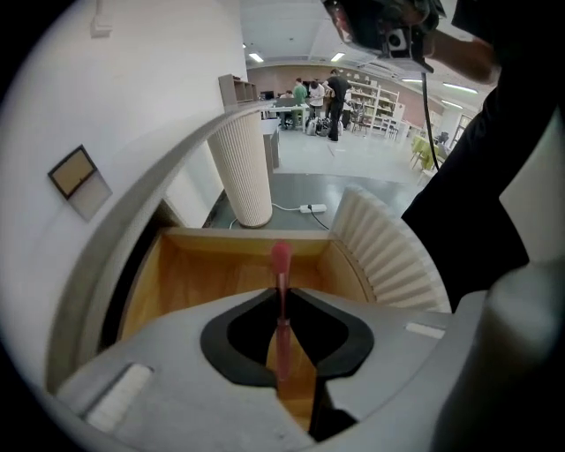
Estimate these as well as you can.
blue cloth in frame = no
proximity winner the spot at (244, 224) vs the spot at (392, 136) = spot at (244, 224)
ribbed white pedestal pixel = (244, 172)
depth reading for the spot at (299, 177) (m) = 1.38
